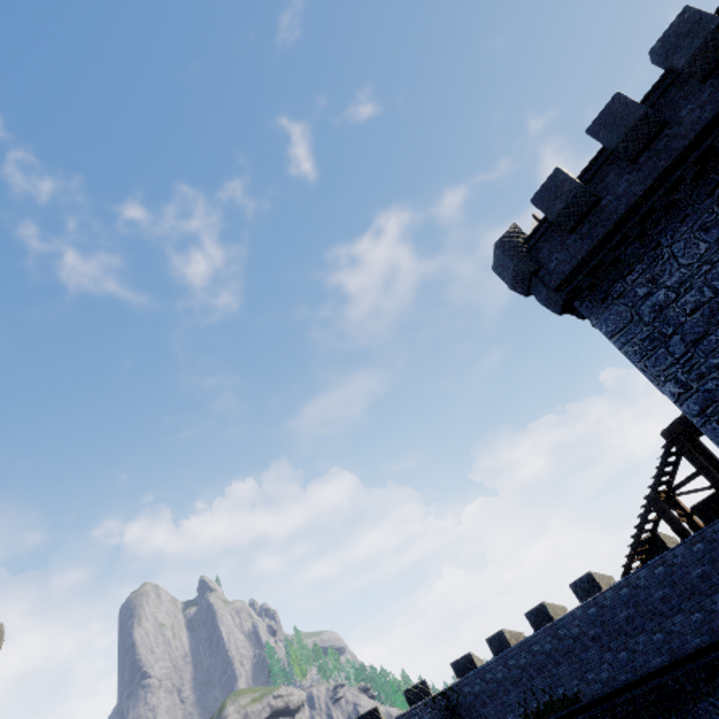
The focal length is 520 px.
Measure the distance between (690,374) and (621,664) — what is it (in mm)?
10747

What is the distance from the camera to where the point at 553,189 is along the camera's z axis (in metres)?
16.9

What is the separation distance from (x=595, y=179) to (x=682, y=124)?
2.56 meters

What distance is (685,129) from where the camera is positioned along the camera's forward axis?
47.9ft

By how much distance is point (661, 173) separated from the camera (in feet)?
49.1

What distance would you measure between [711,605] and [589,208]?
42.0 feet

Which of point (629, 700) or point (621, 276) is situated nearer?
point (621, 276)

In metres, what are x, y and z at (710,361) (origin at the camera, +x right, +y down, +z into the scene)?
(9.37, -0.02, 14.38)

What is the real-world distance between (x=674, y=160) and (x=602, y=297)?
423cm

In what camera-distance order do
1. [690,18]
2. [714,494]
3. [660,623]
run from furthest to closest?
1. [714,494]
2. [660,623]
3. [690,18]

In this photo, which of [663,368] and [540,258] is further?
[540,258]

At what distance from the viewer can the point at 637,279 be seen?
51.9 ft

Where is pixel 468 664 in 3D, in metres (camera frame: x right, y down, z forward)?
(5.59, 15.85, 28.12)

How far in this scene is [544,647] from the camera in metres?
20.7

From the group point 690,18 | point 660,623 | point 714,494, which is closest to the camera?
point 690,18

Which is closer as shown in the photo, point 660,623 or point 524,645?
point 660,623

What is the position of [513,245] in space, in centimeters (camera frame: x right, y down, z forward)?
(534, -409, 1825)

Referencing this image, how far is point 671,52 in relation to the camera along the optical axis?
14464mm

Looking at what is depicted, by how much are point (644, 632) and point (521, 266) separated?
42.3ft

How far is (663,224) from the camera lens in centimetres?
1537

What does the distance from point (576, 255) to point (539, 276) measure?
4.45ft

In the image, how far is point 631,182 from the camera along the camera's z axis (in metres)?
15.6

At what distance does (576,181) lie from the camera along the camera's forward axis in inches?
643
